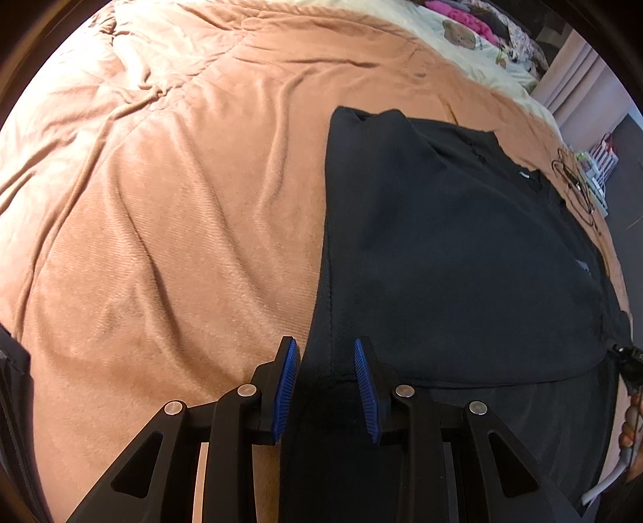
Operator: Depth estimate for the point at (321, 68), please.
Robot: Approximately 0.271 m.
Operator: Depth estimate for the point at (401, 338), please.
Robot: Approximately 0.125 m.
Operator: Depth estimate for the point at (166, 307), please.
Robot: Approximately 0.117 m.
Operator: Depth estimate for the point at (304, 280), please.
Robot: Approximately 0.142 m.
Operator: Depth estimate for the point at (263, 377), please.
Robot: Approximately 0.082 m.
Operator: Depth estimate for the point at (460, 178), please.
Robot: Approximately 0.206 m.
